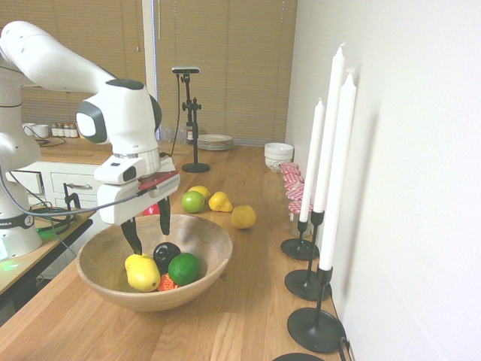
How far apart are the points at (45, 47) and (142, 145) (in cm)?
33.9
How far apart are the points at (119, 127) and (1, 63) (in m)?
0.434
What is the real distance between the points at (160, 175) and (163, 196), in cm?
4.9
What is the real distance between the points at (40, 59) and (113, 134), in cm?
27.8
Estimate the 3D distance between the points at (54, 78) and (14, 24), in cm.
15.9
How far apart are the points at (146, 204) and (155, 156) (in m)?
0.104
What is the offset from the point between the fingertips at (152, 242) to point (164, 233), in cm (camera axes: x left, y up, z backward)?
-2.1, 1.5, -3.1
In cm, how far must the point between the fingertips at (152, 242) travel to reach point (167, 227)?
4.7
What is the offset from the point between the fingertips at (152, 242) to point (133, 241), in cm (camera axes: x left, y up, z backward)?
2.1, 1.4, 5.8
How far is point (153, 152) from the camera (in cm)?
56.9
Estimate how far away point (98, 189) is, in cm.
53.6
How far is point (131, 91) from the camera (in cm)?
51.7
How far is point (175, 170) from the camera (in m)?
0.676
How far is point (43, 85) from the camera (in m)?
0.670
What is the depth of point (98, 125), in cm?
54.7
